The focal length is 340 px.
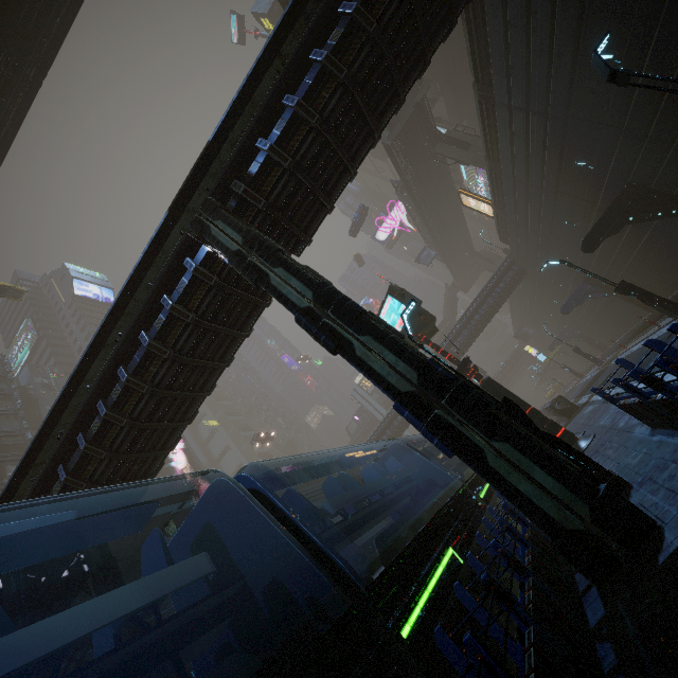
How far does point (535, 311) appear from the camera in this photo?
149 feet

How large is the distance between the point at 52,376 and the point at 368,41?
226 feet

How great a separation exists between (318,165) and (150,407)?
913 centimetres

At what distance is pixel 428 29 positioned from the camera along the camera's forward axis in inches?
391

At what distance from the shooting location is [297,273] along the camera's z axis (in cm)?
795

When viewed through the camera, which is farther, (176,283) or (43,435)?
(43,435)

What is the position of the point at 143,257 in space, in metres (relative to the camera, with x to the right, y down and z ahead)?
(-5.77, -2.39, 10.02)

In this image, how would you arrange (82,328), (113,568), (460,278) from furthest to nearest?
(82,328), (460,278), (113,568)

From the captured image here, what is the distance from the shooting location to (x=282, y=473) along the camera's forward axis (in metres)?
7.52

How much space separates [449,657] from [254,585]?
2555 millimetres

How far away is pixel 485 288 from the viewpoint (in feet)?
115

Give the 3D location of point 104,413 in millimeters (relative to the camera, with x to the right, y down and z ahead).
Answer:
(-7214, 2296, 10422)

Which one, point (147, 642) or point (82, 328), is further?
point (82, 328)

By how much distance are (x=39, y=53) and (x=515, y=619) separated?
28.7 m

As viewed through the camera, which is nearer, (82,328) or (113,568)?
(113,568)

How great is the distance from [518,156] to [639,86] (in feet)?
44.9

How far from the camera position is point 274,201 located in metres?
9.80

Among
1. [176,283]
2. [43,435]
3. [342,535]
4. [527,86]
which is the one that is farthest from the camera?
[527,86]

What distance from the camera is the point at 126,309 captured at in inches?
415

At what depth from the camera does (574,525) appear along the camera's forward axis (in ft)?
15.3

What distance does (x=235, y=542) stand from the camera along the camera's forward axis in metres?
4.95

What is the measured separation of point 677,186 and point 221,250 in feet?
64.9

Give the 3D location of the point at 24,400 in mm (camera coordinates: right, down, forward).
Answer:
(-46010, 9078, 49656)
